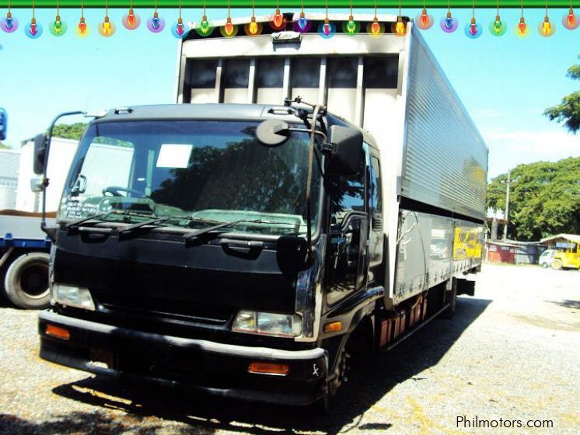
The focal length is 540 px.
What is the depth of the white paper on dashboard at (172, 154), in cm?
403.1
